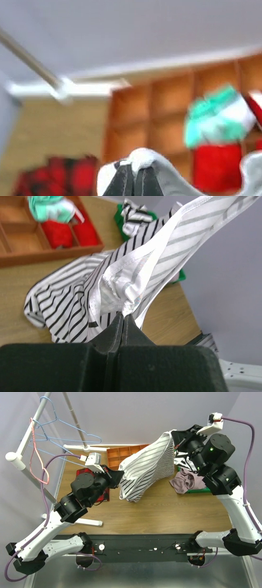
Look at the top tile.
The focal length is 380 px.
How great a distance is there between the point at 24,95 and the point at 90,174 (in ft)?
1.242

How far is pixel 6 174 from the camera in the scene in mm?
842

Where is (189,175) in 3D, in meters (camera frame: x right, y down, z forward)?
(0.097, 0.130, 0.614)

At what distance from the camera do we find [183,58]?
78.5cm

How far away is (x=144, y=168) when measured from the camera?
0.452 ft

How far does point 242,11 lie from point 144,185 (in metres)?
0.595

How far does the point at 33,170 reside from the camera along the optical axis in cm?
77.7

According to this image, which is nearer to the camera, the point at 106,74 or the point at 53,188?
the point at 53,188

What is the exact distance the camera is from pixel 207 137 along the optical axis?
575 millimetres

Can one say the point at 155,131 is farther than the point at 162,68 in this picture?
No

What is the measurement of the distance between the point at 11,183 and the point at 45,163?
0.296 feet

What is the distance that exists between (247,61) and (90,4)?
1.014 feet

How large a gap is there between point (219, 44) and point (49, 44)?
378 mm

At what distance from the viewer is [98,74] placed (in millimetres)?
893

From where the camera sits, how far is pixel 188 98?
2.338 ft

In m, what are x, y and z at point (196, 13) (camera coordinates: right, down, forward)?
(0.119, -0.151, 0.681)

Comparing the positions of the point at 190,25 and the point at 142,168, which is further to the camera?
the point at 190,25

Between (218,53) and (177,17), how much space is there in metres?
0.117

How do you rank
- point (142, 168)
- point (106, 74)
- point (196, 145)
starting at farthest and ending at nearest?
point (106, 74) > point (196, 145) > point (142, 168)

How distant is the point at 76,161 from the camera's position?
0.712 meters

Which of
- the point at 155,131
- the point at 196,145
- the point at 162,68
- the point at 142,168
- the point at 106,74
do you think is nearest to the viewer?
the point at 142,168

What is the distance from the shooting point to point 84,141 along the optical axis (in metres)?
0.788

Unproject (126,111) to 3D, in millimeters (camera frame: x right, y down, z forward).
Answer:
(-9, 29, 765)
